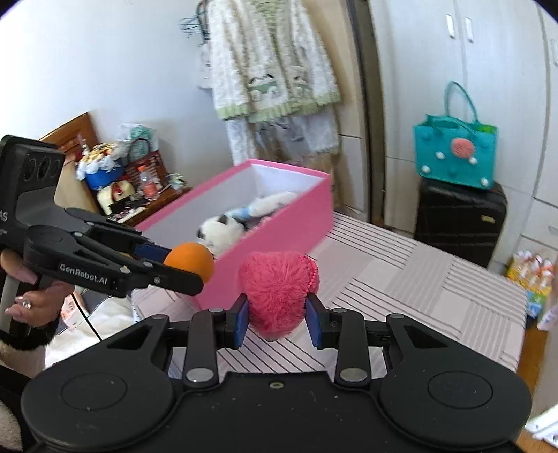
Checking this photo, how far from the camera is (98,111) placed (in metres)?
1.011

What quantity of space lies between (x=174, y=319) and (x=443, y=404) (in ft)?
1.296

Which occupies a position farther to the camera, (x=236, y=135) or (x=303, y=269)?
(x=236, y=135)

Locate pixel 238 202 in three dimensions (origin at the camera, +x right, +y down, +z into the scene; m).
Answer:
(-0.081, -0.087, 0.551)

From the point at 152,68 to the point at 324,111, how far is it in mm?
988

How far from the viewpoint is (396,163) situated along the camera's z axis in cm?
103.1

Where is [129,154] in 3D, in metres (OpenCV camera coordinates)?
(-0.757, -0.460, 1.138)

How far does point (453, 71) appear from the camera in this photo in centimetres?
61.5

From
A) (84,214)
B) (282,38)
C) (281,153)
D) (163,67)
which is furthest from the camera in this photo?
(281,153)

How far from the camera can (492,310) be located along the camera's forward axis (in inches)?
10.46

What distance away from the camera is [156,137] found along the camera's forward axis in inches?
48.24

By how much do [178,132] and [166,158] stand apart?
0.571 feet

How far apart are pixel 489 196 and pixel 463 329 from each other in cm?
67.9

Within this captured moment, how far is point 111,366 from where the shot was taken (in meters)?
0.052

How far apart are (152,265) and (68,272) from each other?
0.064 meters

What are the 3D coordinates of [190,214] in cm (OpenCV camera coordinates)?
(-16.0, -5.5, 47.3)

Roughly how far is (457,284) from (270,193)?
40.5cm

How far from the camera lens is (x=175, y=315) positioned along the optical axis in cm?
38.0

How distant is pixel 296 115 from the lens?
1.036 meters

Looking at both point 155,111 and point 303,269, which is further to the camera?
point 155,111

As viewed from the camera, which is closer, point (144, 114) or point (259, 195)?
point (259, 195)

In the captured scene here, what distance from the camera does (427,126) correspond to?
723mm

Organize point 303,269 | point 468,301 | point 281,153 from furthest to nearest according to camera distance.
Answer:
1. point 281,153
2. point 468,301
3. point 303,269
